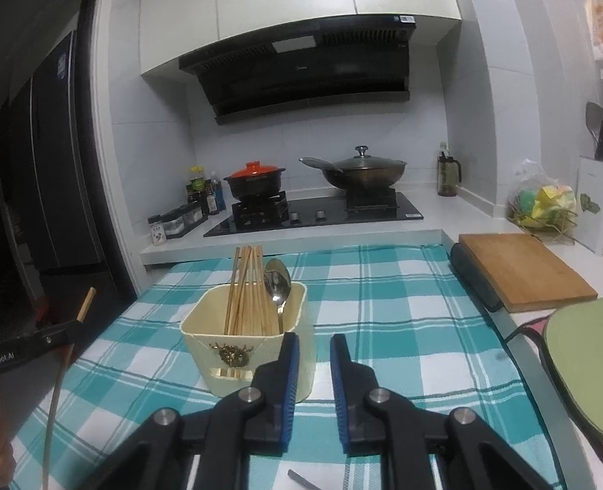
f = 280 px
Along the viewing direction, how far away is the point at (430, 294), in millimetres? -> Around 517 millimetres
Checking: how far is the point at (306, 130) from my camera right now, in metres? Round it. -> Around 1.22 metres
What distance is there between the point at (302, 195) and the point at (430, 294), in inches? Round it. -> Around 35 inches
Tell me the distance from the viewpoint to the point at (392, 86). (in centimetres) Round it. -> Around 100 centimetres
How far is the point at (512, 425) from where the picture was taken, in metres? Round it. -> Around 0.21 metres
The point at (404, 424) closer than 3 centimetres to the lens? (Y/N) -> N
